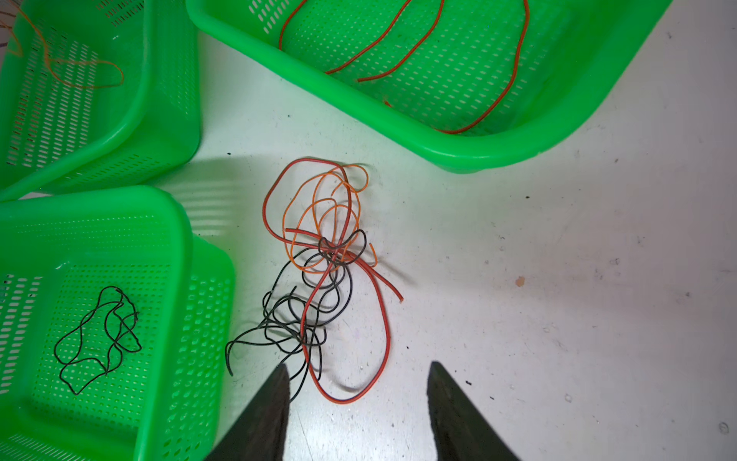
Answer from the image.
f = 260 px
Figure out the distance from the fingertips to the green basket near (80,242). A rough figure will do. Tell me briefly.
Answer: Something like 40 cm.
